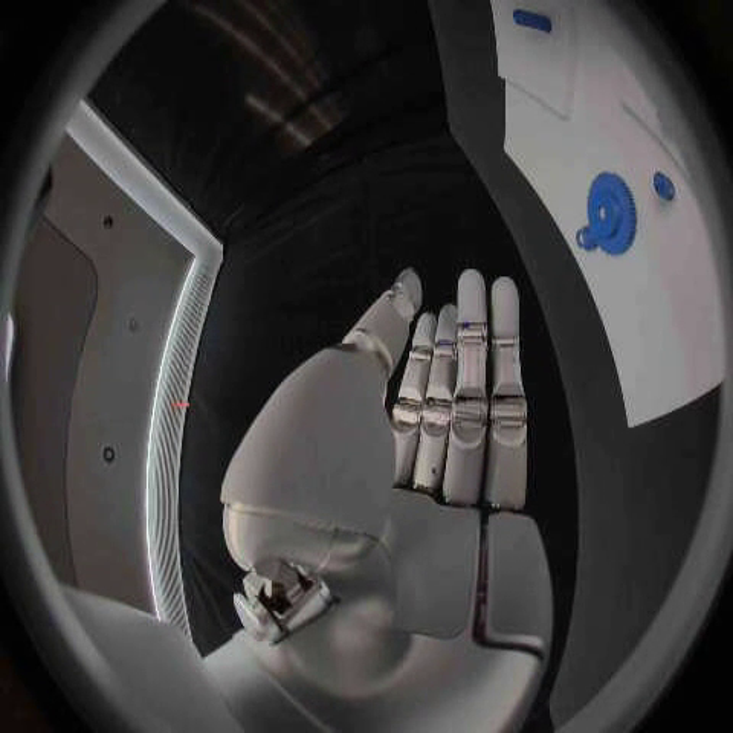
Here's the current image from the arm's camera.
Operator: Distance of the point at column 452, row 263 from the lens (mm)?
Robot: Approximately 627mm.
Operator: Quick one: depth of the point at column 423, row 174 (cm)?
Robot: The depth is 75.4cm.
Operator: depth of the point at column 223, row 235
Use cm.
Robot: Maybe 140.2cm.
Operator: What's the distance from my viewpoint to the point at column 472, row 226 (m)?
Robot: Estimated at 0.621m.
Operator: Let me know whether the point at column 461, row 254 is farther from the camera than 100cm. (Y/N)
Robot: N.
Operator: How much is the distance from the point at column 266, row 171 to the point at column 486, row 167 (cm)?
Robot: ~130.2cm
